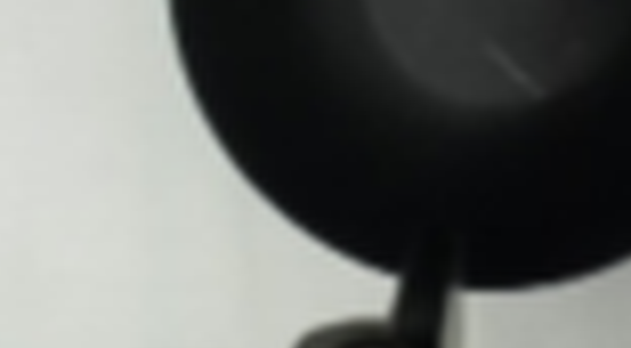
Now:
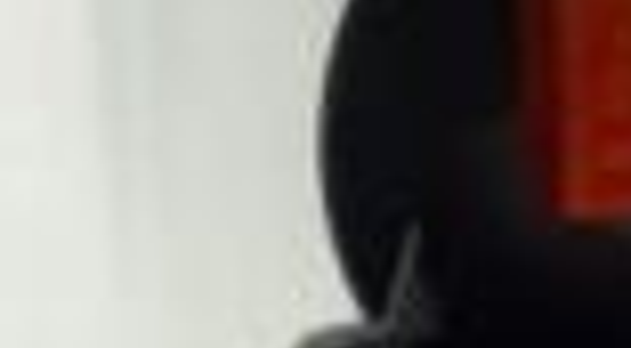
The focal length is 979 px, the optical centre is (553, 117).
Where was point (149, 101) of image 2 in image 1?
out of view
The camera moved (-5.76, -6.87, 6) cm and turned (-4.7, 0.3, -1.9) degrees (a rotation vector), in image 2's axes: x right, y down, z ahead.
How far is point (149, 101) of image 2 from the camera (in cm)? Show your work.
Same point in image 1: out of view, so can't triangulate
Depth by eye ~ 26.8 cm
